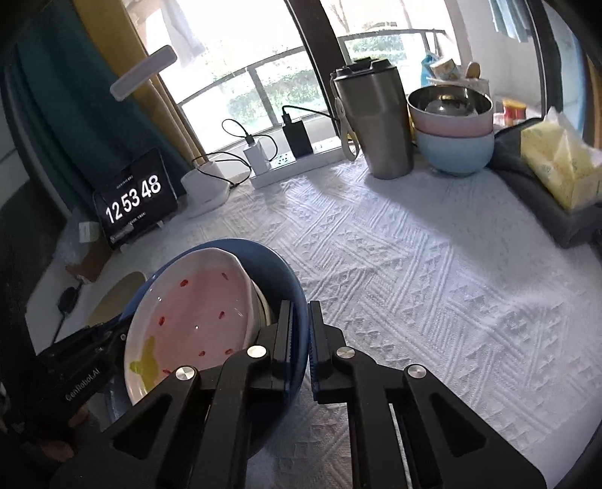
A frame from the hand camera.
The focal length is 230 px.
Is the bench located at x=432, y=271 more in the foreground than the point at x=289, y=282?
No
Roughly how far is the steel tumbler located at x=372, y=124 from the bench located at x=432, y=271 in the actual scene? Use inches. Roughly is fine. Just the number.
7
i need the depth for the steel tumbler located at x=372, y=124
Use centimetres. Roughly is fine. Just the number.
25
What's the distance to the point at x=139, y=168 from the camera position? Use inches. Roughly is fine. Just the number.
17
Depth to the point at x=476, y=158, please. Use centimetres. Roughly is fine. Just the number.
20
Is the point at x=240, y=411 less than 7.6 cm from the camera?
Yes
